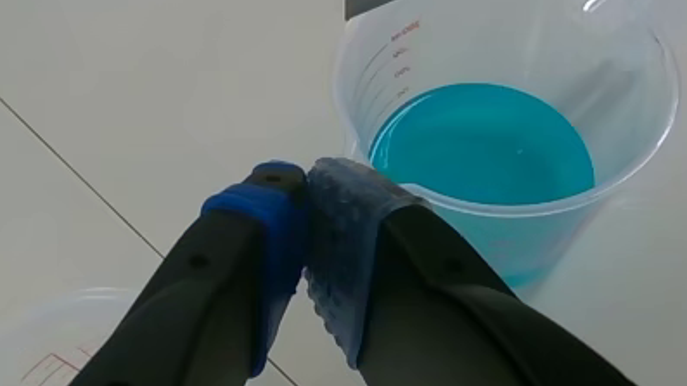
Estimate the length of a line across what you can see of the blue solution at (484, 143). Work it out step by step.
Physical size ≈ 7.4 cm
Opposite edges: (372, 143), (584, 143)
Apparent size = 584 − 372 = 212 px
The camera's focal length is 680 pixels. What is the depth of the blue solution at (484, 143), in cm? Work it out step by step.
Depth = focal length × physical size ÷ apparent size = 680 × 7.4 ÷ 212 = 23.7 cm
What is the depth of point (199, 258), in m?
0.094
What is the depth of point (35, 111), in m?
0.342
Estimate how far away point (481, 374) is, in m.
0.076
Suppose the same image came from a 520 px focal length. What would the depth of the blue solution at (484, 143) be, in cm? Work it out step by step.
Depth = focal length × physical size ÷ apparent size = 520 × 7.4 ÷ 212 = 18.2 cm
